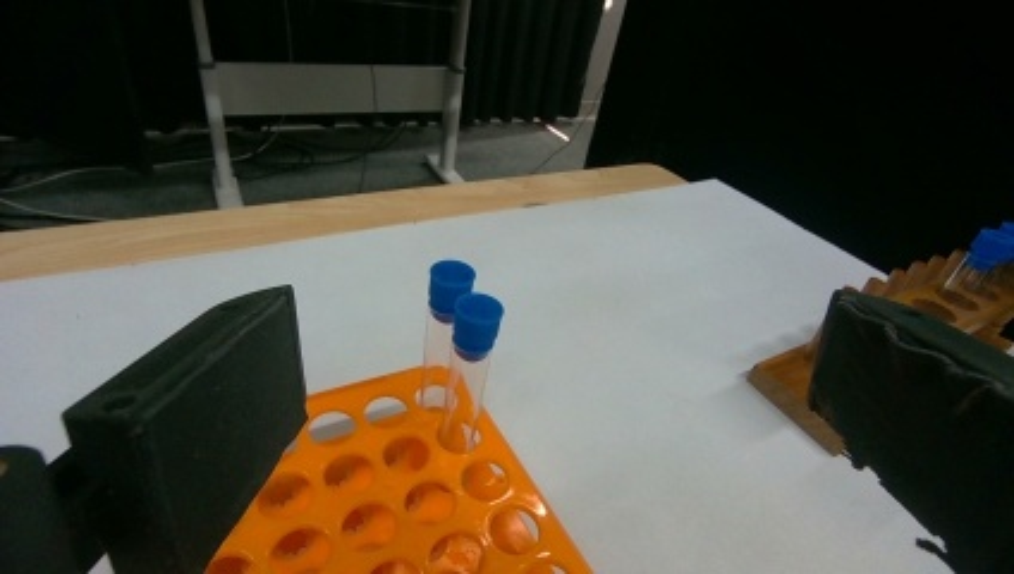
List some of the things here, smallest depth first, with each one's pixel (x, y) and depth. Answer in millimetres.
- test tube with blue cap: [479, 316], 171 mm
- test tube with blue cap: [450, 278], 186 mm
- orange tube rack: [367, 486], 191 mm
- test tube with blue cap: [988, 249], 282 mm
- brown wooden rack: [783, 379], 328 mm
- white metal stand: [228, 87], 1474 mm

